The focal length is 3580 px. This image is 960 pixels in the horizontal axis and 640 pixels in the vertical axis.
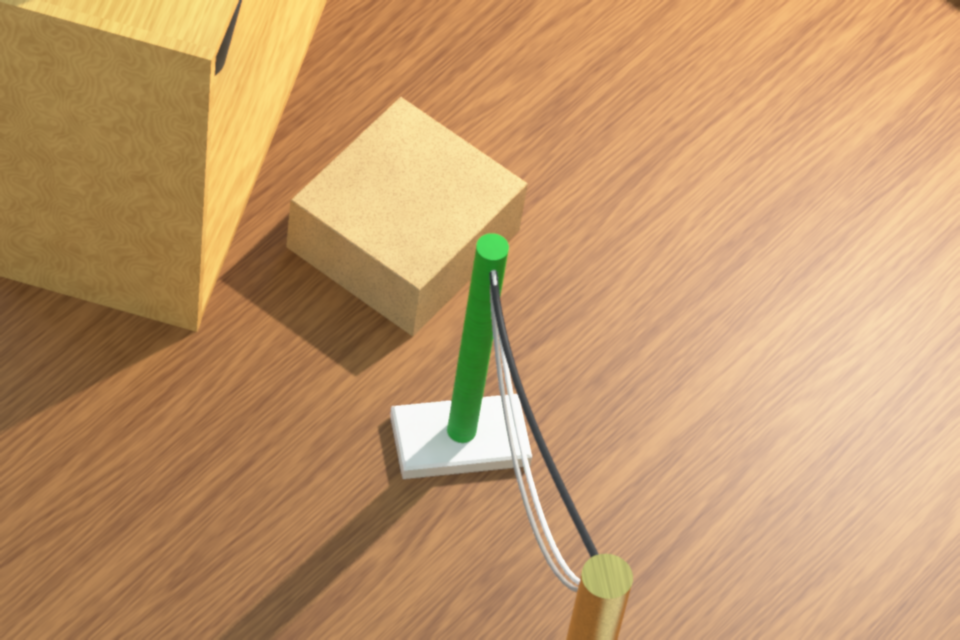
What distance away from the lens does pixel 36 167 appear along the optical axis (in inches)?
95.50

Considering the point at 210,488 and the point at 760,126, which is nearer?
the point at 210,488

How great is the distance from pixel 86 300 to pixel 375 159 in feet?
0.751

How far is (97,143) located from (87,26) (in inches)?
4.76

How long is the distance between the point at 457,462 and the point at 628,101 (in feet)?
1.182

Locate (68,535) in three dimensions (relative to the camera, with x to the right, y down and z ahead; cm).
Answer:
(-27.9, 14.6, 243.0)

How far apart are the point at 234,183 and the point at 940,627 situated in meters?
0.601

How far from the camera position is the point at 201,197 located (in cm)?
240.2

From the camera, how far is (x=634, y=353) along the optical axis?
2.559m

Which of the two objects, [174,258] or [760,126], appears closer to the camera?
[174,258]

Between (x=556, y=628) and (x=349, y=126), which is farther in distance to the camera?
(x=349, y=126)

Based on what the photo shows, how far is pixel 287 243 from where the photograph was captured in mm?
2577

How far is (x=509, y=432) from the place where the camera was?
231.1cm

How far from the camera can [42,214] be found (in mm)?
2469

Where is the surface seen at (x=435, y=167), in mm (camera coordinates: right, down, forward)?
(-32, -109, 2562)

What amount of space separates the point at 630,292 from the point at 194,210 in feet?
1.153

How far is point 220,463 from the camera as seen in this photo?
247.4 centimetres

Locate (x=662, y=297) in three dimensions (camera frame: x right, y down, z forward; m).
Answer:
(0.132, -0.016, 2.589)

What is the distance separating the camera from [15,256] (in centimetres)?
251.9

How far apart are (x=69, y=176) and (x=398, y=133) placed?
0.269 m

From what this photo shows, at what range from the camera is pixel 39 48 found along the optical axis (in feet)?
7.606
